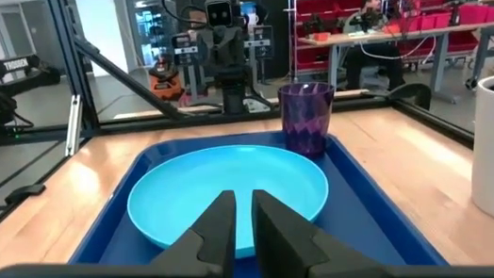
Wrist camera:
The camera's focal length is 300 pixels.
**How far is the tray at x=360, y=217 from the end of the gripper fingers? Tell me briefly.**
Distance is 29.8 cm.

**Straight-line distance, gripper fingertips to the plate at x=178, y=188? Tell me briefly.**
33.4 cm in a straight line.

